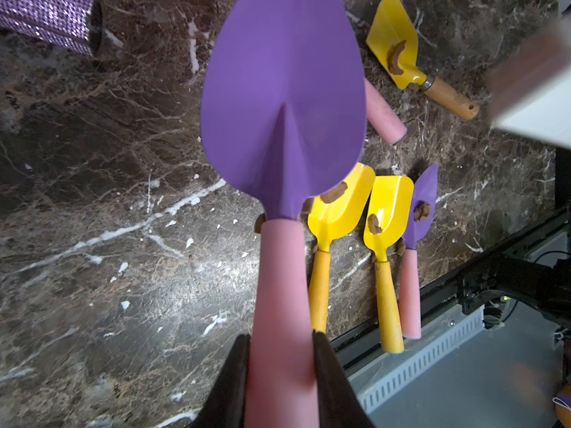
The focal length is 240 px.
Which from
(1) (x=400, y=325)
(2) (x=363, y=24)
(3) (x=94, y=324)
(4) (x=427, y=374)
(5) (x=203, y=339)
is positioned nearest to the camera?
(3) (x=94, y=324)

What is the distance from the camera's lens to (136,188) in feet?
0.63

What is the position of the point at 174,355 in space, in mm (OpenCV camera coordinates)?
(-104, 124, 223)

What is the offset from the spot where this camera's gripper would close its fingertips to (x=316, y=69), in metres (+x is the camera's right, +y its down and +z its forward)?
(0.016, -0.104, 0.001)

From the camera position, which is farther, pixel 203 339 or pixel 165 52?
pixel 203 339

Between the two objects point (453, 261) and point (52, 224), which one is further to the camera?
point (453, 261)

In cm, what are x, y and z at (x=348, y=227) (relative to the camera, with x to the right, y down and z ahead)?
(7.3, 1.4, 28.5)

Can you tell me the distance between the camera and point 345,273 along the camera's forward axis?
0.30 meters

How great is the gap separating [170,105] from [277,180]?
0.513 feet

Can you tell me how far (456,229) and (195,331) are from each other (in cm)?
40.4

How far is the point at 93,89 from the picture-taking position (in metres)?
0.17

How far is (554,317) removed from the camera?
0.36 meters

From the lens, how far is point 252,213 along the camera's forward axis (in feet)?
0.79

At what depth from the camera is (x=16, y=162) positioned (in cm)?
15.9

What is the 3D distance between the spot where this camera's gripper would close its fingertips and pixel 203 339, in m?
0.17

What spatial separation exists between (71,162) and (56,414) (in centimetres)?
18.8

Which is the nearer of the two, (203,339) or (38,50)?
(38,50)

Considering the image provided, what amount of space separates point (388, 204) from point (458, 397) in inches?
15.25

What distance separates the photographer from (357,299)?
31.7 centimetres

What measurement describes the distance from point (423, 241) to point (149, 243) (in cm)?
35.7

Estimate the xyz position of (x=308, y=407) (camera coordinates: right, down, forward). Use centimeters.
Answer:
(0.6, 4.7, 6.3)

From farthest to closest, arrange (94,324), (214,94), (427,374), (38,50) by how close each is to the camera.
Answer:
(427,374)
(94,324)
(38,50)
(214,94)

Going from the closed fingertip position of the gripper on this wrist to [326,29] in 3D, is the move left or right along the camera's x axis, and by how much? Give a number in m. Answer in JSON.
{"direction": "right", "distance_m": 0.020}

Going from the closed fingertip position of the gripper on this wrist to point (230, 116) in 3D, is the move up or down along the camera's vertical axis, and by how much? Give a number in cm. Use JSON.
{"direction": "up", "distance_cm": 8.7}

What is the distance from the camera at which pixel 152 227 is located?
0.664ft

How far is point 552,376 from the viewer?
0.63 meters

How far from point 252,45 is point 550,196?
72.1 cm
